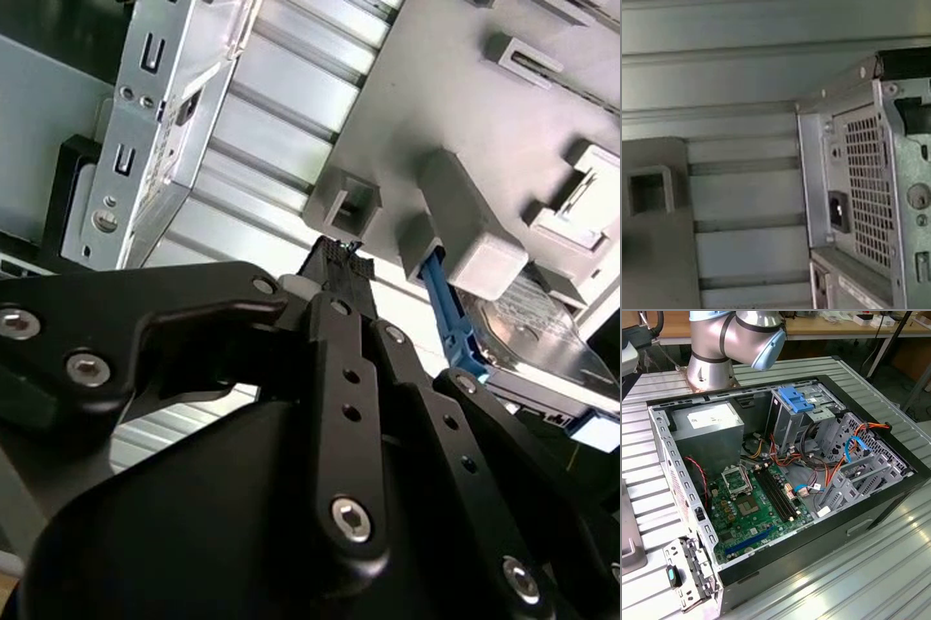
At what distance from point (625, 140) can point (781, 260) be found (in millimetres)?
136

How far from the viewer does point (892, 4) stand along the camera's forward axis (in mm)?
389

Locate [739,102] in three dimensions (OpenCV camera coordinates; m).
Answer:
(-0.027, -0.036, 0.372)

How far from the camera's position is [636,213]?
1.084 feet

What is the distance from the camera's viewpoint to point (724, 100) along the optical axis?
0.37 meters

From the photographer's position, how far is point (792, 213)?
1.234 ft

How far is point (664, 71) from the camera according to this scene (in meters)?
0.36

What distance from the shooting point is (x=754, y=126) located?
37.3 cm

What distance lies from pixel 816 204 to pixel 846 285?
90mm

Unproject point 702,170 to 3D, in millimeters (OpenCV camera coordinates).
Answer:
(-52, 11, 368)

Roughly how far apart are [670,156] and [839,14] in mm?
154

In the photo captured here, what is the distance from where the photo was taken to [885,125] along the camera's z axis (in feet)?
0.70

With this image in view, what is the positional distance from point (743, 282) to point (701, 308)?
3.4 cm

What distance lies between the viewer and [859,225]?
12.11 inches

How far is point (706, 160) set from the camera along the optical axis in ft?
1.21

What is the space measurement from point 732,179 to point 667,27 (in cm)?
11.4

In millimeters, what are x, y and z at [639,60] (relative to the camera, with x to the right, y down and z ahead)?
(-95, -65, 362)

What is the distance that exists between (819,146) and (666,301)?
0.15 m
